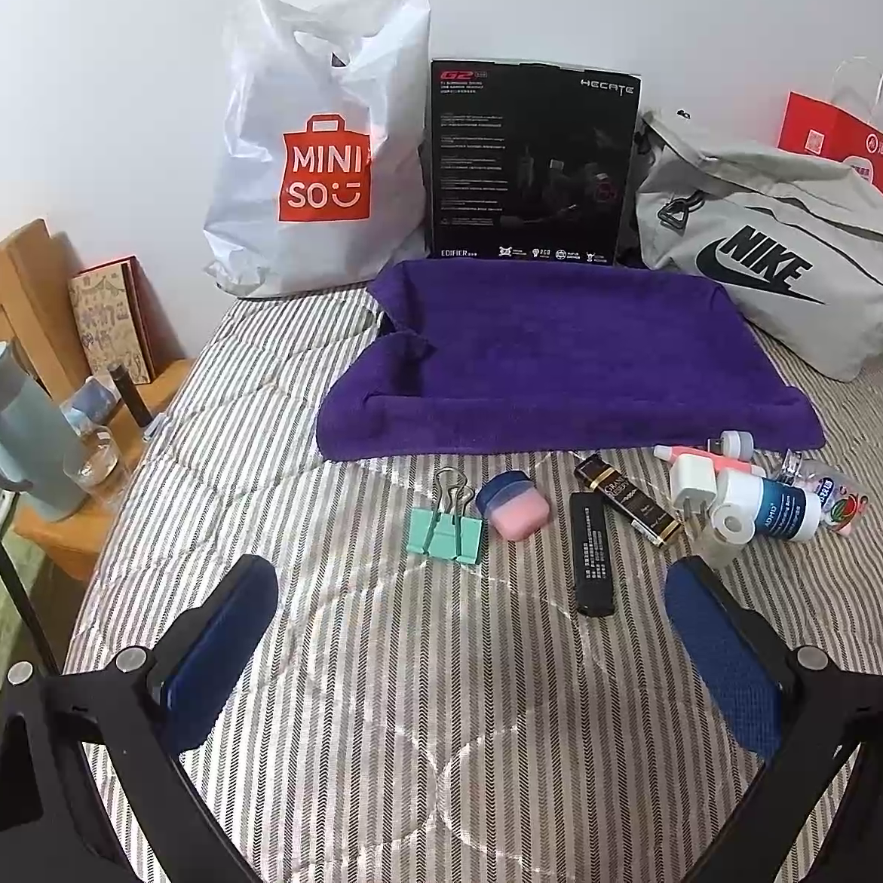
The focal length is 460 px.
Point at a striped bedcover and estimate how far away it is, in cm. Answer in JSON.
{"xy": [423, 718], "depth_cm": 19.2}
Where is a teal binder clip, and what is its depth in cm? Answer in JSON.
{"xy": [452, 537], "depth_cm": 25.7}
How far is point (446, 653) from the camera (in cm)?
21.7
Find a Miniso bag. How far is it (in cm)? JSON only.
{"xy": [318, 197], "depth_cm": 36.7}
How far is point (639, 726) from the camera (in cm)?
18.4
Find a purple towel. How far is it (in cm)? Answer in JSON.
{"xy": [494, 357], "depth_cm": 37.8}
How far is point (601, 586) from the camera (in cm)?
23.3
